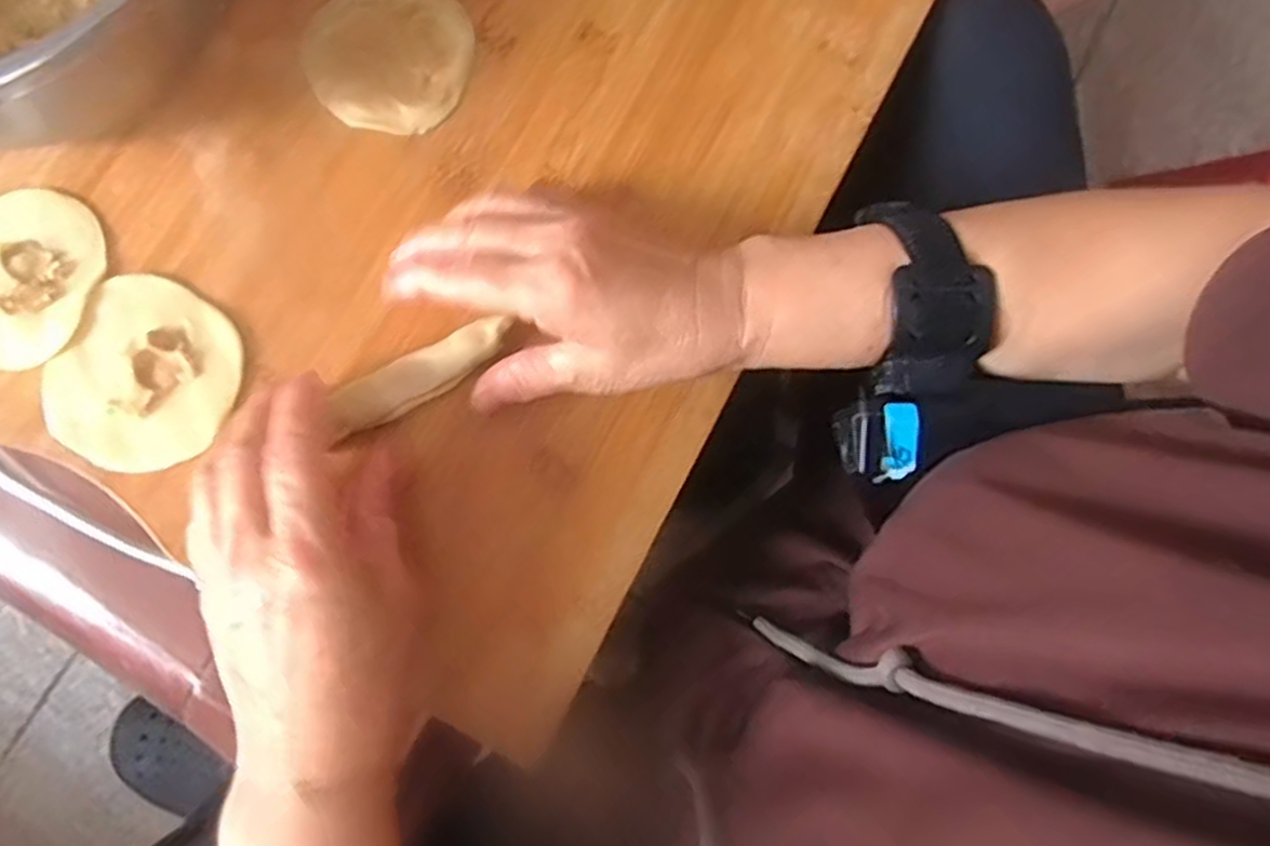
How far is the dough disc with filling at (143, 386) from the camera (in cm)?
34.6
